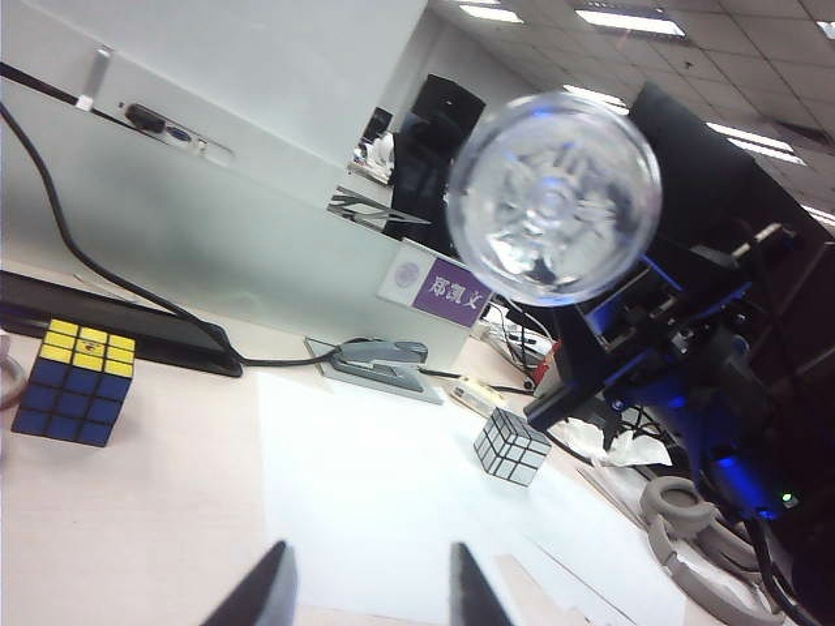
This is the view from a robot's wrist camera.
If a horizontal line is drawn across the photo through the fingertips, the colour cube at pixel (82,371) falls above it.
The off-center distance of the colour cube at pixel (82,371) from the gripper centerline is 21.7 cm left.
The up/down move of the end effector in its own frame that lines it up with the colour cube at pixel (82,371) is 14.0 cm down.
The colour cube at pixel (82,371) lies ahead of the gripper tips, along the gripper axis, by 25.3 cm.
